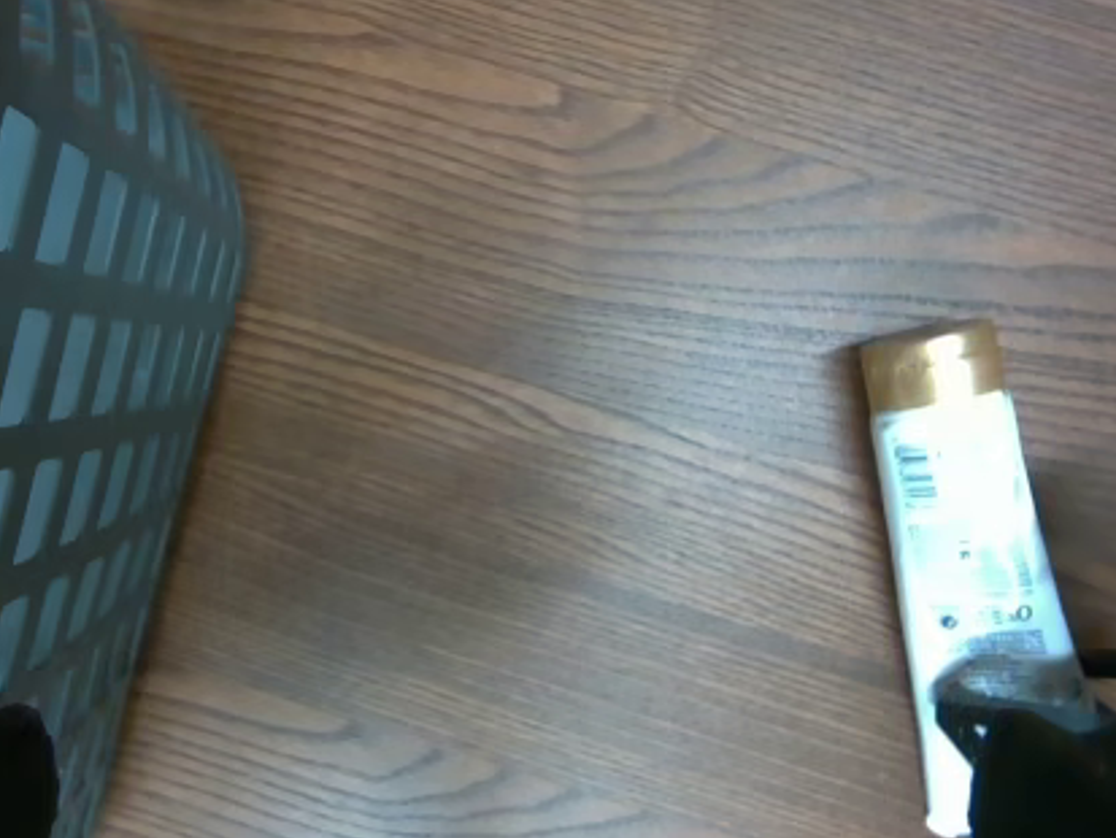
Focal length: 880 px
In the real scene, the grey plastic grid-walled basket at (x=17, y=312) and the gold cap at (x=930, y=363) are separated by 29 centimeters, point to point.
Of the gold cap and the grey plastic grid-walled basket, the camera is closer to the grey plastic grid-walled basket.
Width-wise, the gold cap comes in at 3 centimeters.
